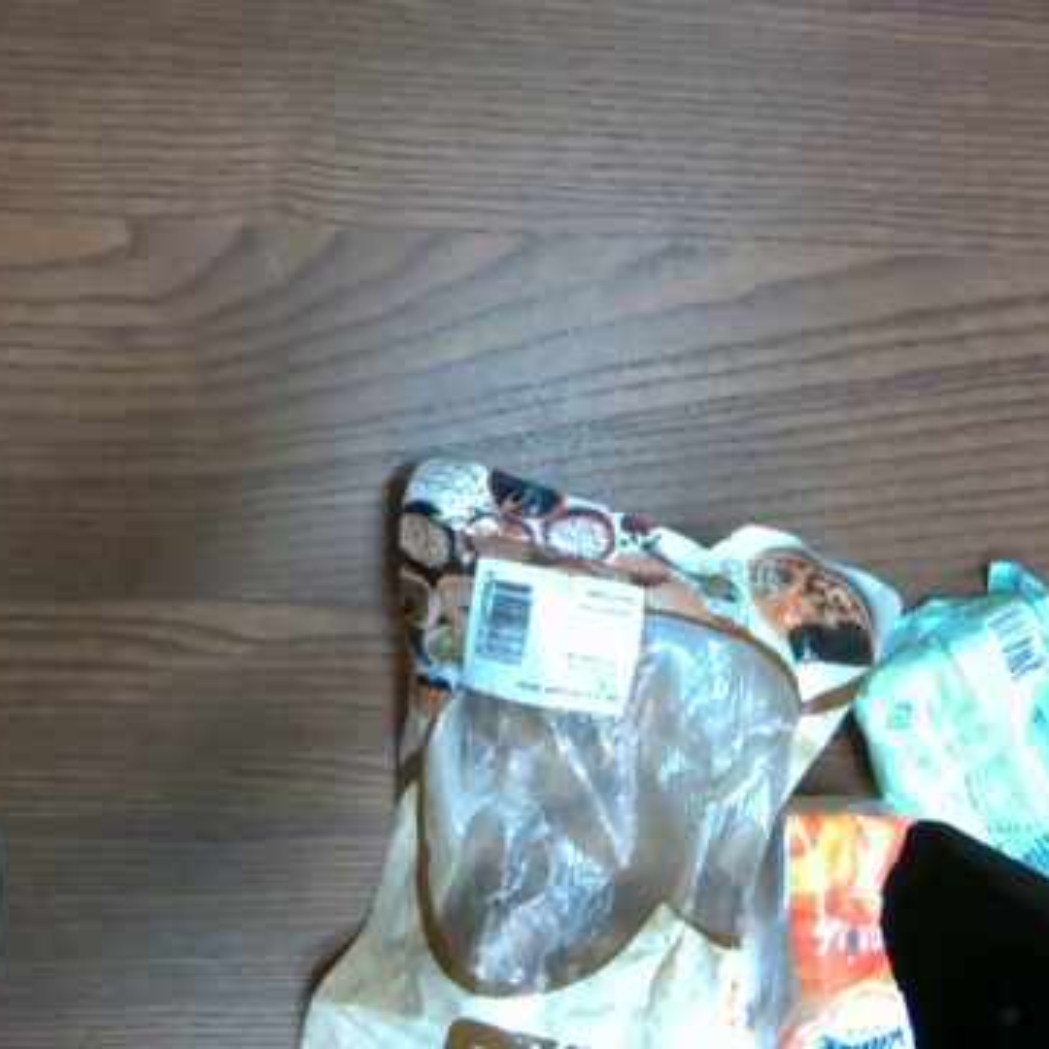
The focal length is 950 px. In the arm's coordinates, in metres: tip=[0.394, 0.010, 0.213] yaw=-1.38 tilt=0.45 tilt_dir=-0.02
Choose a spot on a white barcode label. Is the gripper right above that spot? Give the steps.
White barcode label: pixel (555, 625)
Spot straight below the gripper: (364, 620)
Error right in the image ≈ 0.053 m
Error up in the image ≈ 0.004 m
Image right, in the arm's axes = (cos(yaw), sin(yaw)) = (cos(-1.38), sin(-1.38)) = (0.190, -0.982)
Image up, in the arm's axes = (-sin(yaw), cos(yaw)) = (0.982, 0.190)
Move = error right · image right + error up · image up = 0.053 · (0.190, -0.982) + 0.004 · (0.982, 0.190) = (0.014, -0.051) m
New position = tip + move = (0.394, 0.010) + (0.014, -0.051) = (0.408, -0.041) m
Length of the move = √(0.014² + (-0.051)²) = 0.053 m
Lined up (within 0.02 m)? 0.053 ≥ 0.02, so no
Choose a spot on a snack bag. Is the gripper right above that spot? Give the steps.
Snack bag: pixel (995, 747)
Spot straight below the gripper: (364, 620)
Error right in the image ≈ 0.209 m
Error up in the image ≈ -0.041 m
Image right, in the arm's axes = (cos(yaw), sin(yaw)) = (cos(-1.38), sin(-1.38)) = (0.190, -0.982)
Image up, in the arm's axes = (-sin(yaw), cos(yaw)) = (0.982, 0.190)
Move = error right · image right + error up · image up = 0.209 · (0.190, -0.982) + (-0.041) · (0.982, 0.190) = (-0.001, -0.213) m
New position = tip + move = (0.394, 0.010) + (-0.001, -0.213) = (0.393, -0.203) m
Length of the move = √((-0.001)² + (-0.213)²) = 0.213 m
Lined up (within 0.02 m)? 0.213 ≥ 0.02, so no
